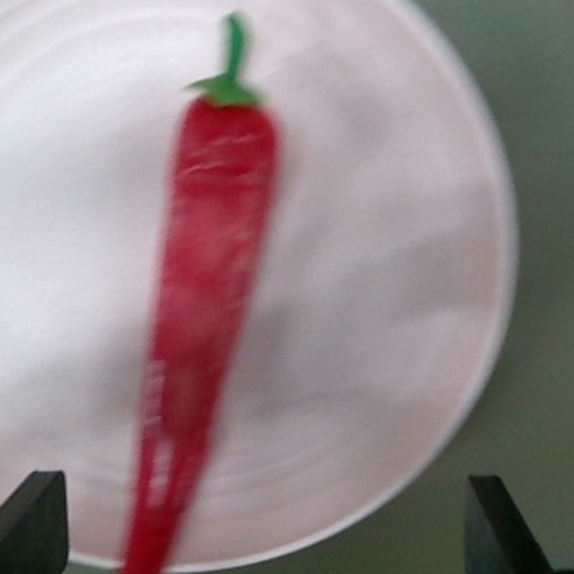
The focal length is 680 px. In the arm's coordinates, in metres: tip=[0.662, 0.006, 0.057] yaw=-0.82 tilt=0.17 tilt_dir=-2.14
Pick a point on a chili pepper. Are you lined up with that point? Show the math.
Chili pepper: pixel (207, 279)
Spot straight below the gripper: (271, 389)
Gap right in the image ≈ -0.017 m
Gap up in the image ≈ 0.039 m
Image right, in the arm's axes = (cos(yaw), sin(yaw)) = (cos(-0.82), sin(-0.82)) = (0.682, -0.731)
Image up, in the arm's axes = (-sin(yaw), cos(yaw)) = (0.731, 0.682)
Move = gap right * image right + gap up * image up = -0.017 * (0.682, -0.731) + 0.039 * (0.731, 0.682) = (0.017, 0.039) m
Goal = tip + move = (0.662, 0.006) + (0.017, 0.039) = (0.679, 0.045) m
Distance to move = sqrt(0.017^2 + 0.039^2) = 0.043 m
Lined up (within 0.02 m)? 0.043 >= 0.02, so no
